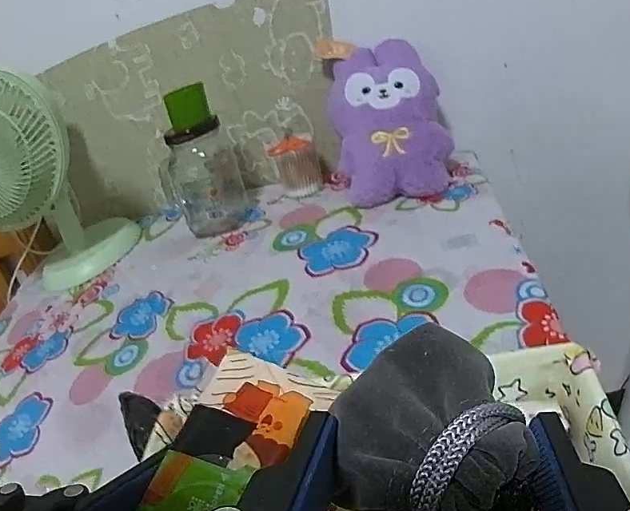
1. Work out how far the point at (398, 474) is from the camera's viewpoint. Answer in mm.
about 99 mm
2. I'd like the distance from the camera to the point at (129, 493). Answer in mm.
about 128 mm
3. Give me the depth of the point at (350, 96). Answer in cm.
about 58.0 cm
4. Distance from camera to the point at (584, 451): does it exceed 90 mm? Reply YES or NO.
YES
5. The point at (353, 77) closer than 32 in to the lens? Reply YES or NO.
YES
